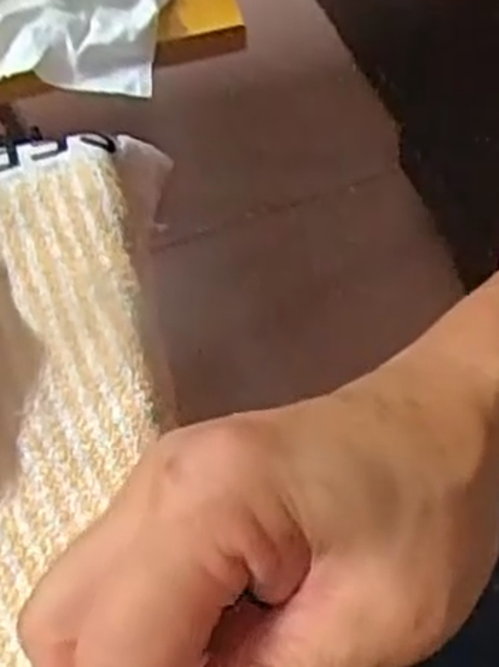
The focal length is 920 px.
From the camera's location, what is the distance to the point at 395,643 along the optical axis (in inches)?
6.74

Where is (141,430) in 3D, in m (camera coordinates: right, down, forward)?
(-0.038, 0.035, 0.322)

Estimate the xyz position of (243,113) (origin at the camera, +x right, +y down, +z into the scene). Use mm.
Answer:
(-2, -106, 463)

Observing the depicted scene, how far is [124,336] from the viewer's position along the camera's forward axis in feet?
1.135

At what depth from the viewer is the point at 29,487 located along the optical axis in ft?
1.021

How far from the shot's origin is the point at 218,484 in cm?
16.8

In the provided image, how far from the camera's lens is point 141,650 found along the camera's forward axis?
0.164 metres

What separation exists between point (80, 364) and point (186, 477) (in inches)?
6.96

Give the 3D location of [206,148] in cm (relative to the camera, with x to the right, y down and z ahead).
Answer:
(-2.0, -8.8, 45.9)

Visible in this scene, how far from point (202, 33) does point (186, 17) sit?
0.013 meters

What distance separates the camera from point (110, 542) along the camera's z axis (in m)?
0.188

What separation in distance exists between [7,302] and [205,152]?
0.472ft

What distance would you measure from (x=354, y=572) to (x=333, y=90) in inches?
13.73

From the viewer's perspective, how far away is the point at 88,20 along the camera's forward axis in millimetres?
450

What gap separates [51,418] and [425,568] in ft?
0.611

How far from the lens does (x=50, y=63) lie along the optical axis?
0.436 metres

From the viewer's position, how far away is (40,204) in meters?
0.388
